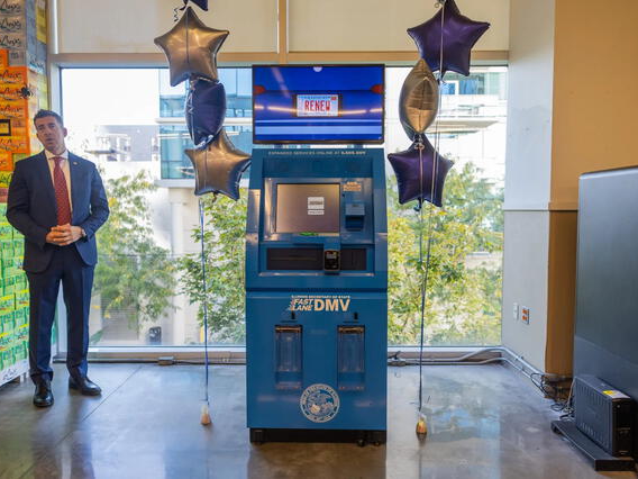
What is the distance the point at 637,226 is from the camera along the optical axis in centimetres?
238

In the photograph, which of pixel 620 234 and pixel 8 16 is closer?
pixel 620 234

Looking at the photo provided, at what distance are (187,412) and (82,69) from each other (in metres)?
3.02

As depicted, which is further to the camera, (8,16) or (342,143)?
(8,16)

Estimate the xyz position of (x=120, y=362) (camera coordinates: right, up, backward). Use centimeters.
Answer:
(-171, -106, -407)

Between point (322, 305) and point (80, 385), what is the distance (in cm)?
200

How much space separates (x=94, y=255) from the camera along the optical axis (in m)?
3.43

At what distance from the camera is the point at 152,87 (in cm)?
408

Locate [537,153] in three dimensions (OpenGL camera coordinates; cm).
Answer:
(160, 63, -354)

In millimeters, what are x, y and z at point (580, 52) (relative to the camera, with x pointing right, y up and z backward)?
(1783, 1278, -3308)

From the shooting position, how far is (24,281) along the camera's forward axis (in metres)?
3.62

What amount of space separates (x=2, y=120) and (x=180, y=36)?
6.29 ft

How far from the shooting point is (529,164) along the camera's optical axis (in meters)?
3.66

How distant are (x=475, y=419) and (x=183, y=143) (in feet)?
10.3

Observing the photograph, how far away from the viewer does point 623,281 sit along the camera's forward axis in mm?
2481

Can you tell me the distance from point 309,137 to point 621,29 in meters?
2.30

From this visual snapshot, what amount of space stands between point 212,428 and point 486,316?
255cm

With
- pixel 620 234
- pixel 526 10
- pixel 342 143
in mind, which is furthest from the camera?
pixel 526 10

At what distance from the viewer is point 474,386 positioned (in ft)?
11.9

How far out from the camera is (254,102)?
2.93 meters

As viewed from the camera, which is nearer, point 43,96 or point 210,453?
point 210,453

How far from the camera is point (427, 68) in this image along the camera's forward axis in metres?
2.84

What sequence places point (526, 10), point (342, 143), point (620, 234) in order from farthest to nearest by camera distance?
point (526, 10) → point (342, 143) → point (620, 234)
